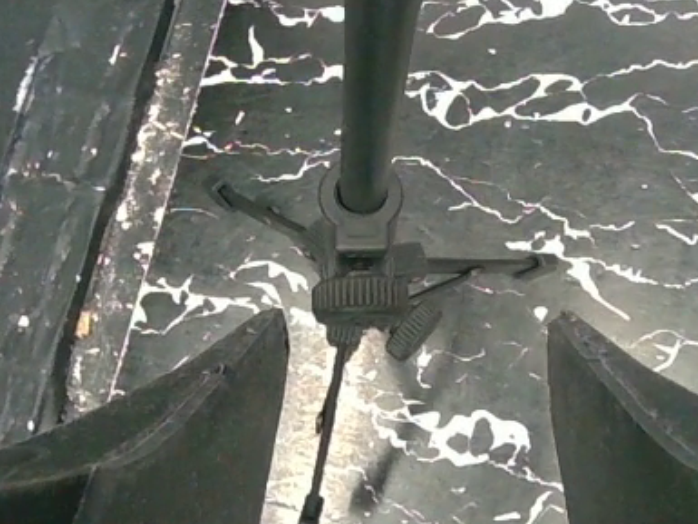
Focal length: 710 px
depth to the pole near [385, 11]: 9.6 cm
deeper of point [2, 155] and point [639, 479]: Point [2, 155]
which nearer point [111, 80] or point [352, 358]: Point [352, 358]
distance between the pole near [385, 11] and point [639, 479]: 6.9 cm
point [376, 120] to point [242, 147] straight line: 24.9 cm
